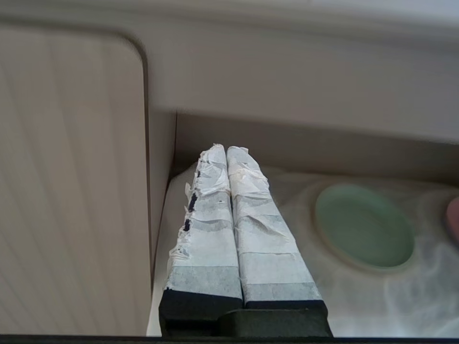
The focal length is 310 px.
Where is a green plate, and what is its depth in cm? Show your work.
Position in the image: (366, 231)
Edge pixels: (315, 210), (413, 244)
Span in the image = √((413 − 315)² + (244 − 210)²) = 104 px
True span ≈ 19.3 cm
Distance from the camera = focal length × true span / span in the image = 310 × 19.3 / 104 = 57.5 cm
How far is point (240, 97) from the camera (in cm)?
26.7
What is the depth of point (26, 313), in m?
0.598
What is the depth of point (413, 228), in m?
0.627
